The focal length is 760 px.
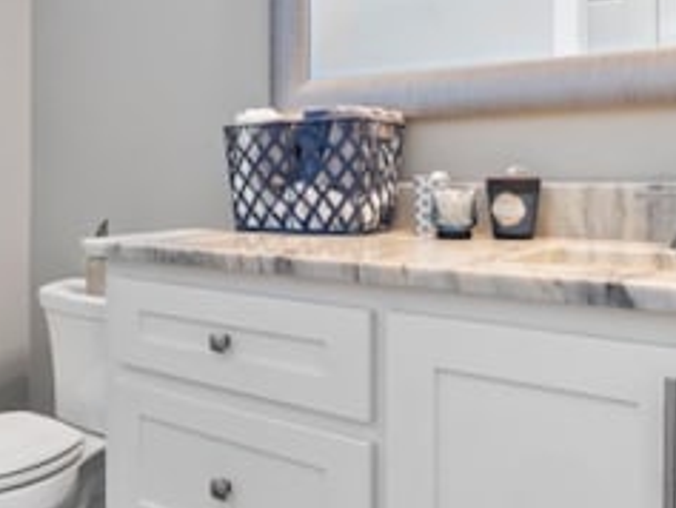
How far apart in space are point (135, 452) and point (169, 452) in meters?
0.08

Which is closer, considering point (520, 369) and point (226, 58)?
point (520, 369)

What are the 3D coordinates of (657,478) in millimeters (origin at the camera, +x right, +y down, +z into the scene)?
(312, 226, 916)

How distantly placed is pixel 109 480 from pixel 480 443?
0.64 m

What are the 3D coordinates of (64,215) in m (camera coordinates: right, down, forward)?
(-0.80, -0.11, 2.07)

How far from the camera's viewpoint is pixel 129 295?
48.5 inches

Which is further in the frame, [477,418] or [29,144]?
[29,144]

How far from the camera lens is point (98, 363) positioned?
1669 mm

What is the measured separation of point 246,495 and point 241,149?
0.67 meters

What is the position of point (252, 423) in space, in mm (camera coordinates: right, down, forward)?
(-136, 245, 1134)

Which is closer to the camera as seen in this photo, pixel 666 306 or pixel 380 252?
pixel 666 306

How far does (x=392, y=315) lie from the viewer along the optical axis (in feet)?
3.40

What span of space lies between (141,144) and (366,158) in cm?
73

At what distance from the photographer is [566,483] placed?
3.13ft

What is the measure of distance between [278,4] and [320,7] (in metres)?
0.10

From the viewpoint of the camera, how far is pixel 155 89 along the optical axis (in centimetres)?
187

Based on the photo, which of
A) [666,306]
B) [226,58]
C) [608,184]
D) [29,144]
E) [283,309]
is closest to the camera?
[666,306]

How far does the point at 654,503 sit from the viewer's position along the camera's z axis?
92 cm

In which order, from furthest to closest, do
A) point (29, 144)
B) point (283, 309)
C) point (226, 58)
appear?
point (29, 144)
point (226, 58)
point (283, 309)

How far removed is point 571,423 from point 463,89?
745mm

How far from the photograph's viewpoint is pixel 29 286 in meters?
2.16

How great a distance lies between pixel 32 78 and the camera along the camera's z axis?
2.09m

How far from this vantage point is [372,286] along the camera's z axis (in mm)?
1042
